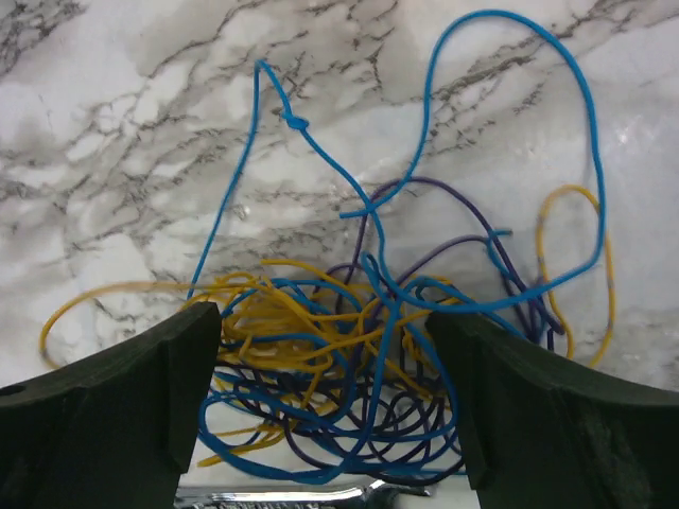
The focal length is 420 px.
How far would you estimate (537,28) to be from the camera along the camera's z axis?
13.3 cm

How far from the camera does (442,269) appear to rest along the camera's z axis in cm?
15.1

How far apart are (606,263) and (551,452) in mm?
89

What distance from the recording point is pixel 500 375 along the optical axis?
0.301 ft

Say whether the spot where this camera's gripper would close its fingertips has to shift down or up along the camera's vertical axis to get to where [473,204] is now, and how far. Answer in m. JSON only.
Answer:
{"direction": "up", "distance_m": 0.038}

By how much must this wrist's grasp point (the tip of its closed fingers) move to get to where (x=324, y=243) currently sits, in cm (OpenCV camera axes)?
(-0.1, -2.5, 1.5)

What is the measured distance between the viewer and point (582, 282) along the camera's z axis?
0.138 meters

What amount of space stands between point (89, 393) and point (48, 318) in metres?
0.175

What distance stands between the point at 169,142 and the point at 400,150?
0.100m

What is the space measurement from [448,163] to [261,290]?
3.38 inches

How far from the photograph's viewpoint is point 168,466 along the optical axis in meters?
0.106

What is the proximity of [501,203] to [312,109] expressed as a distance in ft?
0.254

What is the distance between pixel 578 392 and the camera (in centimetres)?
6.7

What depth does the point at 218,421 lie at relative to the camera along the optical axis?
190mm

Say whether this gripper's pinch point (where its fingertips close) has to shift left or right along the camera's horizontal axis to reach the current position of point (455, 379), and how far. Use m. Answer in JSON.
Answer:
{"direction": "right", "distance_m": 0.042}

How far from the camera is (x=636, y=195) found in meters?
0.131

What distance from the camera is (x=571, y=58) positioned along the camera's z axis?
131 mm

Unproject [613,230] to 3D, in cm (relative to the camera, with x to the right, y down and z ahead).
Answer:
(8.8, -0.8, 13.4)

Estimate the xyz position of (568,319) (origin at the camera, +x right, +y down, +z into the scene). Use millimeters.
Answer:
(77, 22, 141)

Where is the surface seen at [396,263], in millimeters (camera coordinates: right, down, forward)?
(20, 3, 156)

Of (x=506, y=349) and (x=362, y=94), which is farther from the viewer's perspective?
(x=362, y=94)

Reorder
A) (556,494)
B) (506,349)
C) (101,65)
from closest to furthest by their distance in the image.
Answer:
(556,494), (506,349), (101,65)

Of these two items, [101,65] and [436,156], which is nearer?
[436,156]

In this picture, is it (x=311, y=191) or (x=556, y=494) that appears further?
(x=311, y=191)

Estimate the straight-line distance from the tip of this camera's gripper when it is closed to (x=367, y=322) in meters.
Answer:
0.018

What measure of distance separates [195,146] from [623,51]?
15.7 cm

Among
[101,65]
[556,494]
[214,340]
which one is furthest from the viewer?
[101,65]
